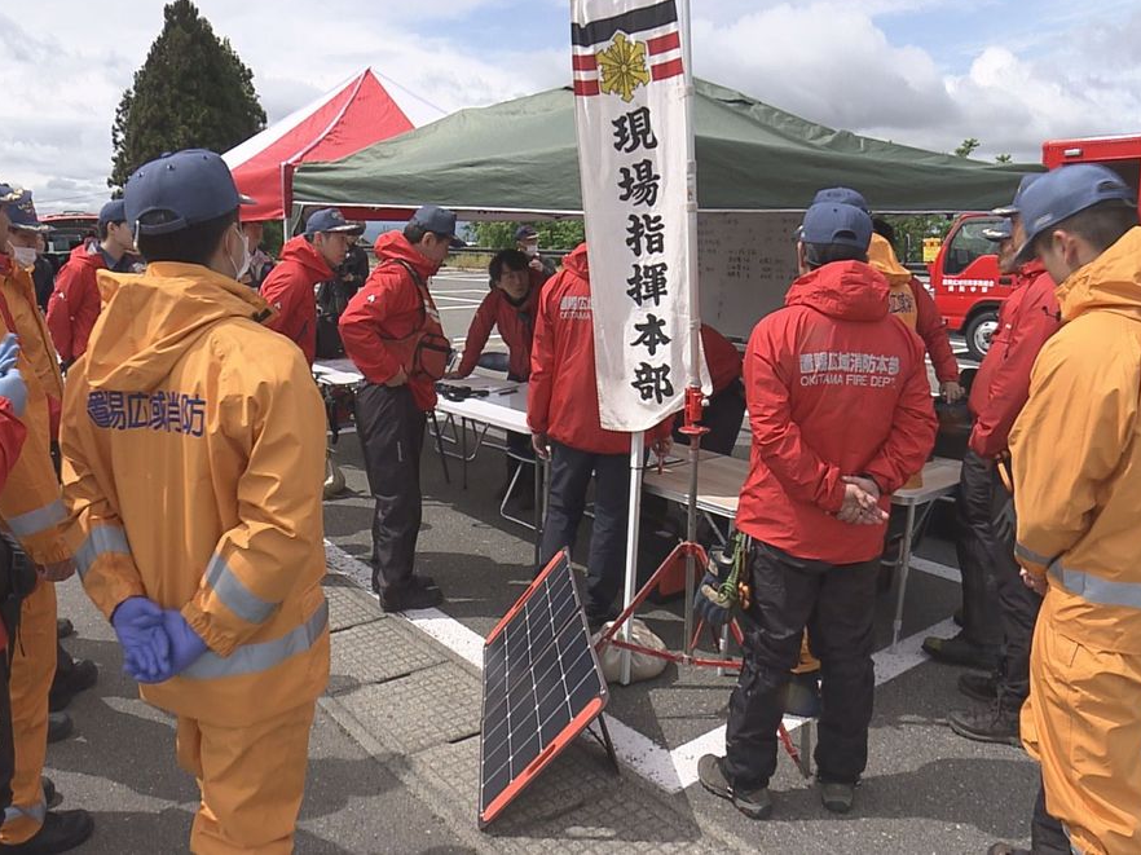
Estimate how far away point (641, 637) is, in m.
3.82
